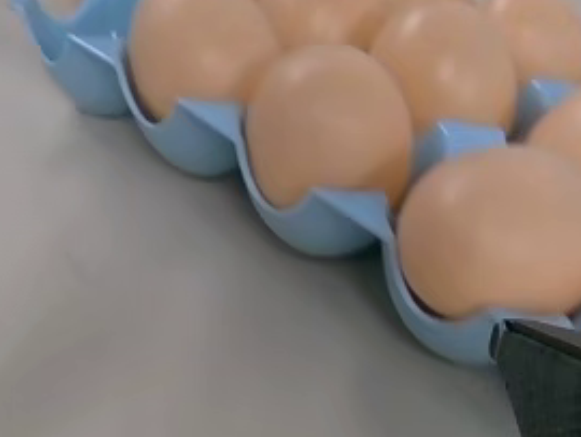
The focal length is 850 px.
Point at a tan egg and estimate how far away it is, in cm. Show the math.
Location: (506, 227)
Opposite edges: (501, 147), (508, 306)
Apparent size = √((508 - 501)² + (306 - 147)²) = 159 px
Real size ≈ 3.6 cm
Distance = focal length · real size / apparent size = 850 · 3.6 / 159 = 19.2 cm
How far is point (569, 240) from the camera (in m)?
0.18
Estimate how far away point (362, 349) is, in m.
0.20
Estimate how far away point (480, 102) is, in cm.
22.8
